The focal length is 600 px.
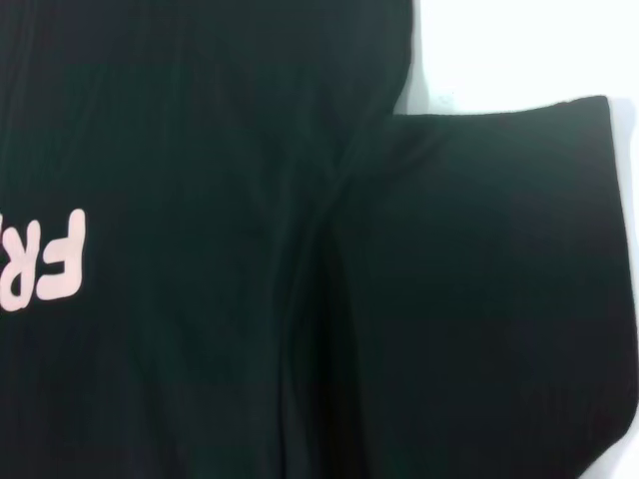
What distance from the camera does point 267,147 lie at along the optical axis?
282 mm

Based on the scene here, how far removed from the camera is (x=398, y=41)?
263 millimetres

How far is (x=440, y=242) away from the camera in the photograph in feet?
0.77

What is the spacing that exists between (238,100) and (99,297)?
0.408 feet

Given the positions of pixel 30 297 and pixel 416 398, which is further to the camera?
pixel 30 297

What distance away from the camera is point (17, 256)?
1.163 feet

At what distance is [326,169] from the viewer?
0.26m

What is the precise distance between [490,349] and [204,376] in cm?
12.8

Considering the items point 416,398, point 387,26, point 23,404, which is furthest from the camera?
point 23,404

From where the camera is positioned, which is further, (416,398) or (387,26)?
(387,26)

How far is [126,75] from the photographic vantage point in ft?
1.12

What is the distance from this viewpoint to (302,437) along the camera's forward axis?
240 mm

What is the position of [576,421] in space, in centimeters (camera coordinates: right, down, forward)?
(8.1, 5.8, 19.8)

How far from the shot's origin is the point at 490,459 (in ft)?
0.68

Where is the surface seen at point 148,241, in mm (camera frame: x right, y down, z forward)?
(-89, 0, 307)

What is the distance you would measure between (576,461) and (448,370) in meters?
0.05

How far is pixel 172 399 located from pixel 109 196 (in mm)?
118

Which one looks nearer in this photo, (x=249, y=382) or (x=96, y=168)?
(x=249, y=382)

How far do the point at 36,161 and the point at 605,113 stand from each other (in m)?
0.31

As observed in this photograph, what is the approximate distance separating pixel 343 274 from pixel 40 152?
0.726ft

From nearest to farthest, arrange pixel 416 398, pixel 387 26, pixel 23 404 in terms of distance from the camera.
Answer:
pixel 416 398, pixel 387 26, pixel 23 404

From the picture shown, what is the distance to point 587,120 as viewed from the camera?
217 millimetres

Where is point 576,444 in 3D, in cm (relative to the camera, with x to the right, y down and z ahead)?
(8.1, 6.5, 19.7)
